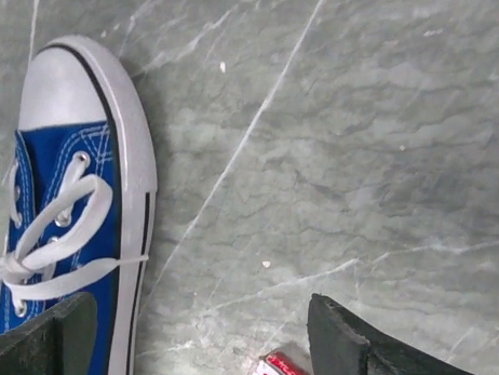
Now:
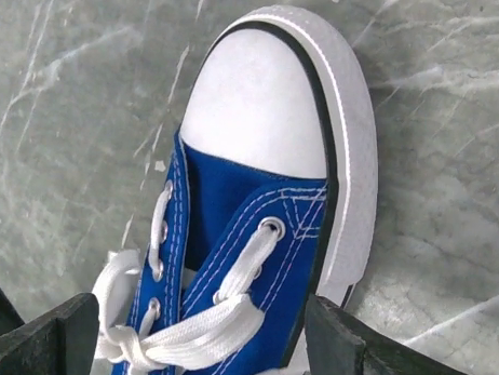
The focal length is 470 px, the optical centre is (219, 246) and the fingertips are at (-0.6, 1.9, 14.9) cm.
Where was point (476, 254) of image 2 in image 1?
[210, 146]
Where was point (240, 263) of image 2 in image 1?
[64, 186]
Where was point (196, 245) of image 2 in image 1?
[39, 191]
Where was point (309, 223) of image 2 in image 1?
[104, 150]
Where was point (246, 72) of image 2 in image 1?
[47, 73]
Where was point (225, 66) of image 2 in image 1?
[35, 74]
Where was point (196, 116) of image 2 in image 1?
[24, 110]
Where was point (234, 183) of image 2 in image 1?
[53, 140]
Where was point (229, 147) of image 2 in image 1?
[45, 119]
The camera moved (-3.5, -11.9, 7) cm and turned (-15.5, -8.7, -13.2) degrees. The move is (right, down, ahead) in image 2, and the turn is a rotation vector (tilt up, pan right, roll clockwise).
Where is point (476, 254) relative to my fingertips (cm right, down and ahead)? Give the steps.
Match in image 1: (210, 146)
Lens distortion: small
Corrected for the turn = (210, 146) rotated by (15.5, 8.7, 13.2) degrees = (326, 9)
Shift in y = 9 − 254 = -245 px
Pixels from centre = 9 − 246 = -237 px
Depth = (focal length × move down − pixels from centre × move ahead) / shift = (470 × (-11.9) − (-237) × 7) / (-245) = (-5593 − (-1659)) / (-245) = -3934 / (-245) = 16.1 cm
Right of the camera = (x − centre x) × depth / focal length = (476 − 219) × 16.1 / 470 = 8.8 cm
Down from the camera = (y − centre y) × depth / focal length = (254 − 246) × 16.1 / 470 = 0.3 cm
Offset = (right, down, depth) − fingertips = (8.8, 0.3, 16.1) − (-0.6, 1.9, 14.9) = (9.4, -1.6, 1.2) cm
Between the fingers? no
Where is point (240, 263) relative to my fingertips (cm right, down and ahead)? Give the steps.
Match in image 1: (64, 186)
Lens distortion: small
Corrected for the turn = (64, 186) rotated by (15.5, 8.7, 13.2) degrees = (164, 26)
Shift in y = 26 − 263 = -237 px
Pixels from centre = 26 − 246 = -220 px
Depth = (focal length × move down − pixels from centre × move ahead) / shift = (470 × (-11.9) − (-220) × 7) / (-237) = (-5593 − (-1540)) / (-237) = -4053 / (-237) = 17.1 cm
Right of the camera = (x − centre x) × depth / focal length = (240 − 219) × 17.1 / 470 = 0.8 cm
Down from the camera = (y − centre y) × depth / focal length = (263 − 246) × 17.1 / 470 = 0.6 cm
Offset = (right, down, depth) − fingertips = (0.8, 0.6, 17.1) − (-0.6, 1.9, 14.9) = (1.4, -1.3, 2.2) cm
Between the fingers? no
